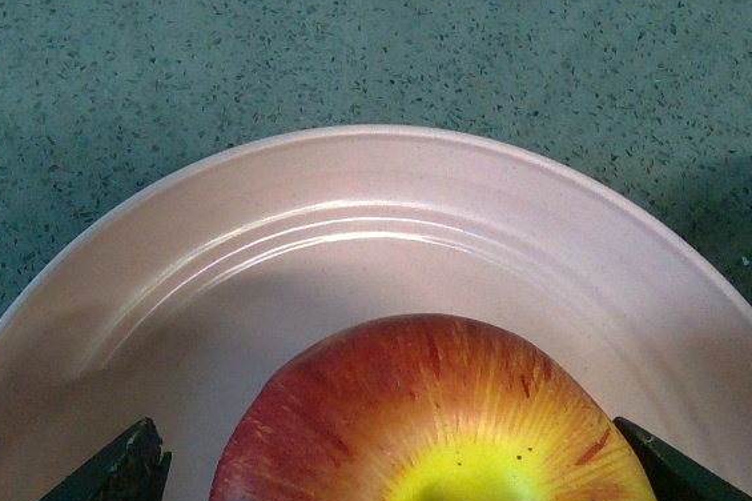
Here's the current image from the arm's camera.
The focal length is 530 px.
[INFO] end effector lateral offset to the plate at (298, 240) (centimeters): left 1.6
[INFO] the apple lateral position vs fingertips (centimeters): right 0.6
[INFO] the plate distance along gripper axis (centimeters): 6.0
